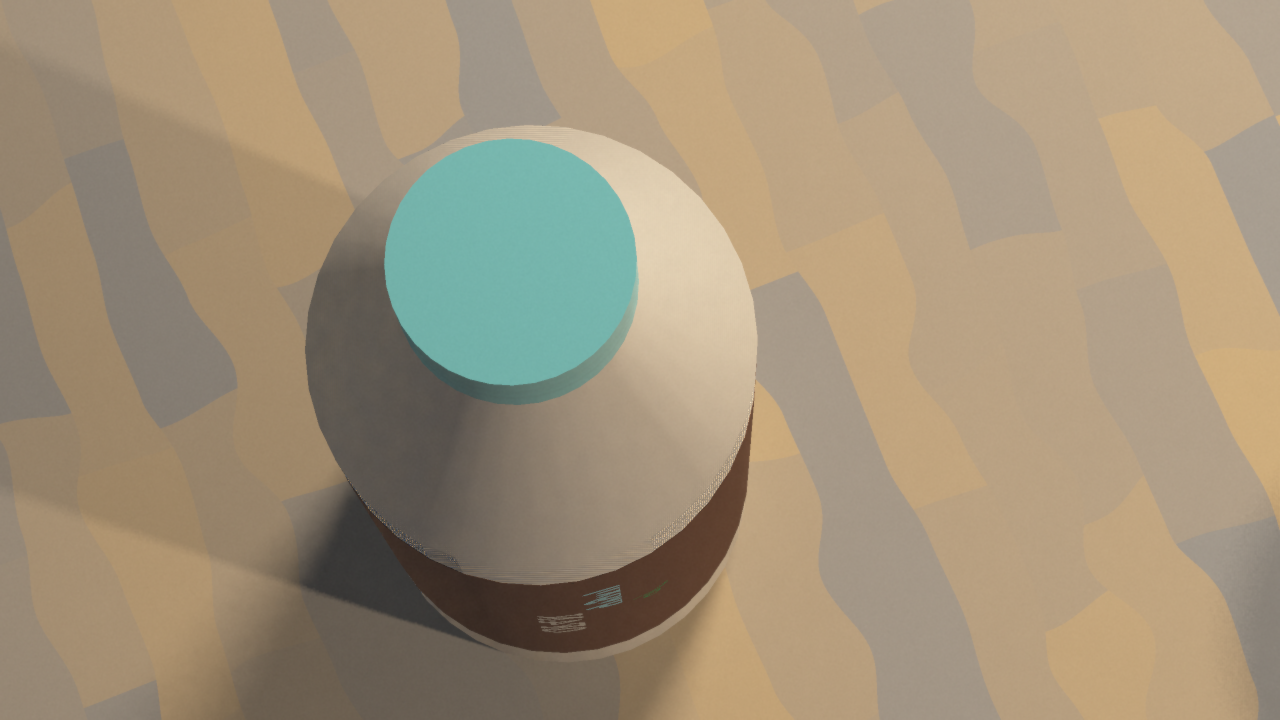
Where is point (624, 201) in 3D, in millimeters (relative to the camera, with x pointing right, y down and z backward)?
(-2, -20, -445)

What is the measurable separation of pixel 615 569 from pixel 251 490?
12.1cm

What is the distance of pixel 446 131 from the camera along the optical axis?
1.930ft

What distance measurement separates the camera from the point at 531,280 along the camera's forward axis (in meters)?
0.41

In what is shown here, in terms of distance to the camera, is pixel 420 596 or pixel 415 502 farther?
pixel 420 596

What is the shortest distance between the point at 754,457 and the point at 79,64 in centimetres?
13.3

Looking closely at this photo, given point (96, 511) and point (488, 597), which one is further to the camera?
point (96, 511)

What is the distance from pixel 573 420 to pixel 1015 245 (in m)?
0.17

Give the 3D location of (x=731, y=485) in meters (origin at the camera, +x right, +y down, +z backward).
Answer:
(0.013, 0.018, -0.493)

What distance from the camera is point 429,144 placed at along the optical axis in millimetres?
588

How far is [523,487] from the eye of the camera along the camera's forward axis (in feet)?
1.45

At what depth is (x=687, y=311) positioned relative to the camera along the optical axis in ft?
1.46

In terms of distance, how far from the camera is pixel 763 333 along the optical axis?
581 millimetres

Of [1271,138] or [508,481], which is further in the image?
[1271,138]

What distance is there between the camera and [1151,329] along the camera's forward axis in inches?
22.82

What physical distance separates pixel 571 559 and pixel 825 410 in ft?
0.42

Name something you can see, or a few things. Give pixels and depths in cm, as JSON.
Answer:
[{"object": "bottle", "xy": [541, 386], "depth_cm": 41.4}]

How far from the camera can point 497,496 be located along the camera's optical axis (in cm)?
44.5
